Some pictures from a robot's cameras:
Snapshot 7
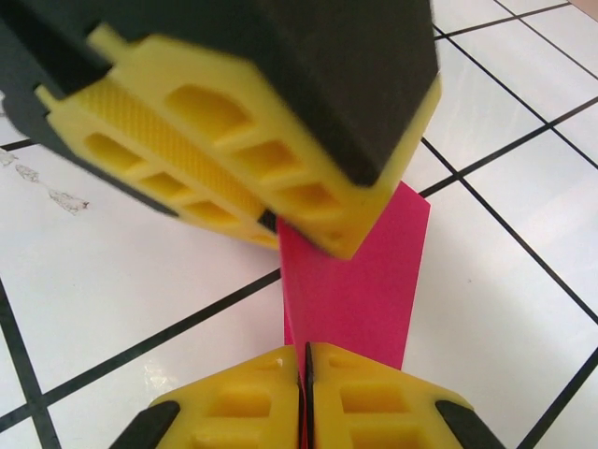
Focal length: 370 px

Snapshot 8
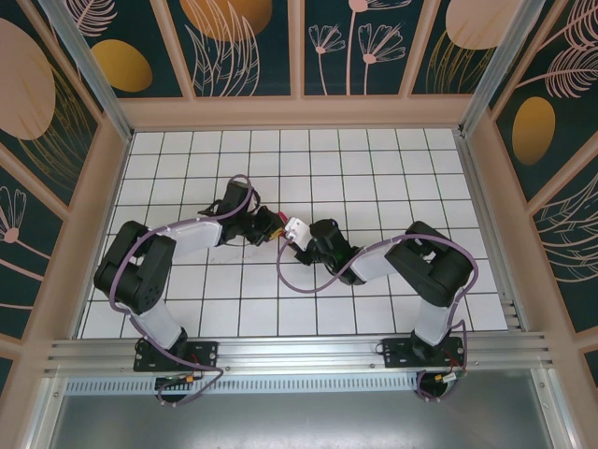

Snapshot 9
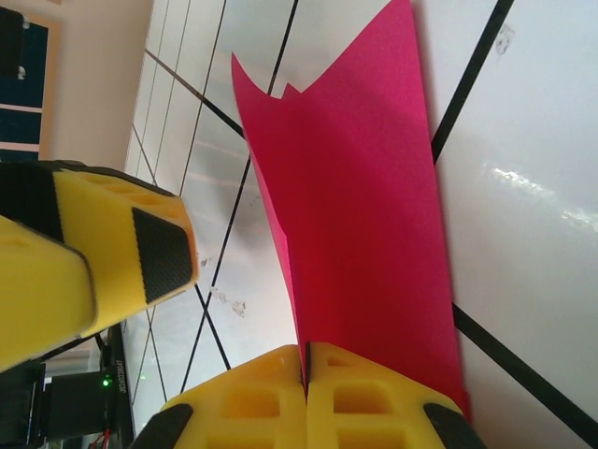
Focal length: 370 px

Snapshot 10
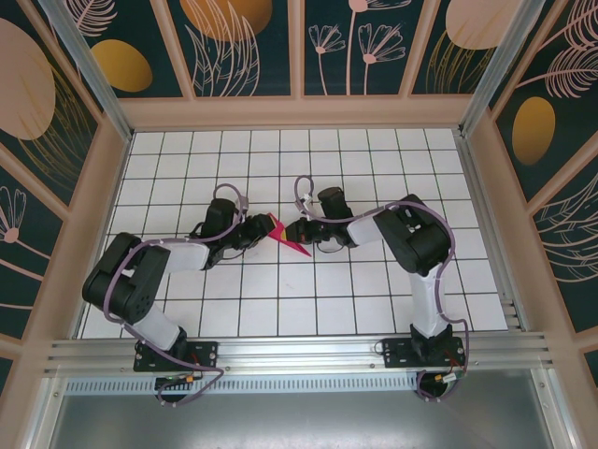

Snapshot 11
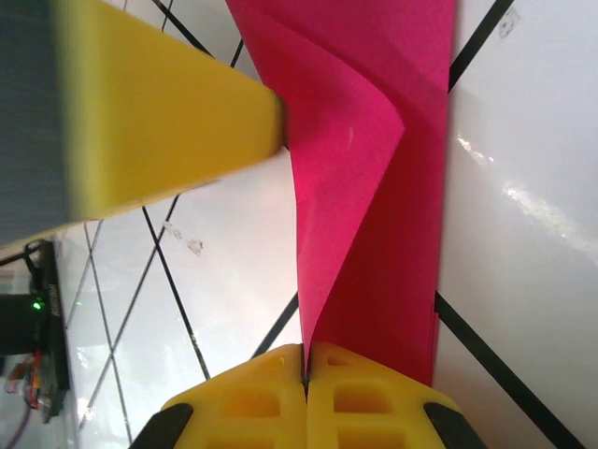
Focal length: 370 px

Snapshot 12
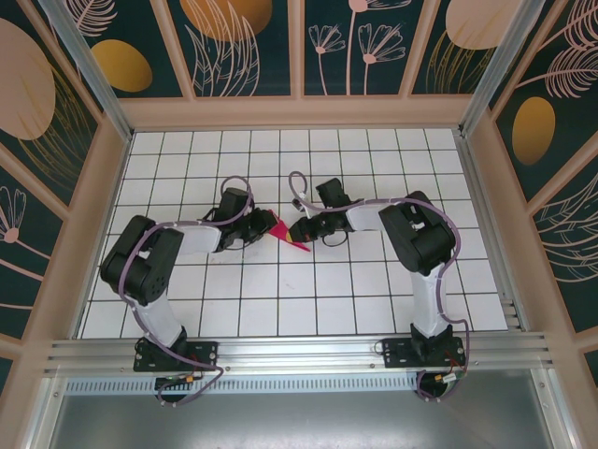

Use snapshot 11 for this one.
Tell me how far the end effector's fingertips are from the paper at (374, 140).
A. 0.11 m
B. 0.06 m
B
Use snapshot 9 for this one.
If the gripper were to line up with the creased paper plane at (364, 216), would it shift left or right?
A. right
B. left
A
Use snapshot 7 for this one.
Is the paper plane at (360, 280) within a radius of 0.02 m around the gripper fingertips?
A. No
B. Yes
A
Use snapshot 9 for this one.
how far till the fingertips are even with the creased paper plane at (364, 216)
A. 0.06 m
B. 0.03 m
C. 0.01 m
B
